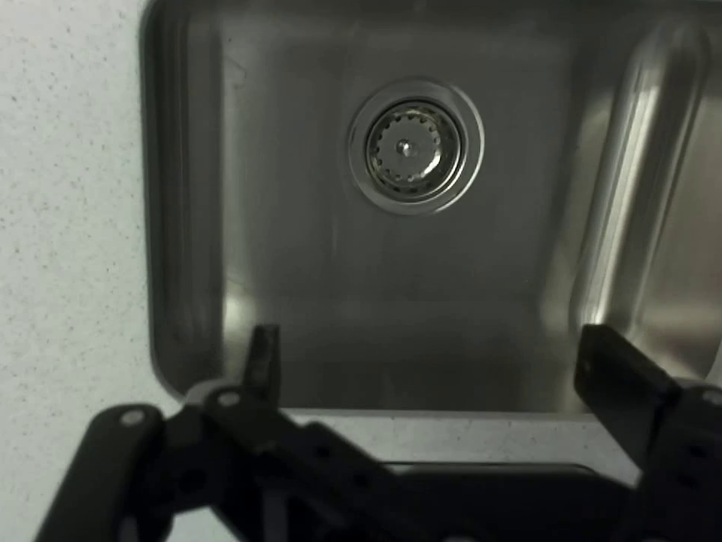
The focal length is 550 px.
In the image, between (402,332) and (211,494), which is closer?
(211,494)

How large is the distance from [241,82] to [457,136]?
0.609 feet

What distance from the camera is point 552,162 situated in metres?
0.49

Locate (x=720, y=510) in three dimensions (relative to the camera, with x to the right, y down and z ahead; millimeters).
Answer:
(51, 34, 82)

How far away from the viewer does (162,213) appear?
0.34 metres

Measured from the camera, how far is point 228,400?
112mm

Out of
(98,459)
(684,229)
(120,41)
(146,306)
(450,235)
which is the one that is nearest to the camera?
(98,459)

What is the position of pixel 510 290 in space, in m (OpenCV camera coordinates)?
(0.137, 0.019, 0.523)

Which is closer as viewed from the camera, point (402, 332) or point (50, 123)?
point (50, 123)

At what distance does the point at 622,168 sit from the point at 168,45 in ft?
1.23

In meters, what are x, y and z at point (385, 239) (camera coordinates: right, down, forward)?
(0.021, -0.028, 0.496)

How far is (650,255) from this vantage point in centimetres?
48.1

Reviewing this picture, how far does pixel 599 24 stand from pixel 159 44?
0.34 metres

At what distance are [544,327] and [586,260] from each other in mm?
72

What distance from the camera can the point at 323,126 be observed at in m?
0.46

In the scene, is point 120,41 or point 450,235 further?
point 450,235

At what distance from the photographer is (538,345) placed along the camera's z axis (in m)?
0.53

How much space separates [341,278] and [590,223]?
22.7cm

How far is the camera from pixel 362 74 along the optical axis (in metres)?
0.45

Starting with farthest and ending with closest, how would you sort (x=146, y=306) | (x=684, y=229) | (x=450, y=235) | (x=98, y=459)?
1. (x=450, y=235)
2. (x=684, y=229)
3. (x=146, y=306)
4. (x=98, y=459)

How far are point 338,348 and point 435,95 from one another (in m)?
0.24

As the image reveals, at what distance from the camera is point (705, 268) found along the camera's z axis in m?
0.42

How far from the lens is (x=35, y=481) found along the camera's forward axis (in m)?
0.35
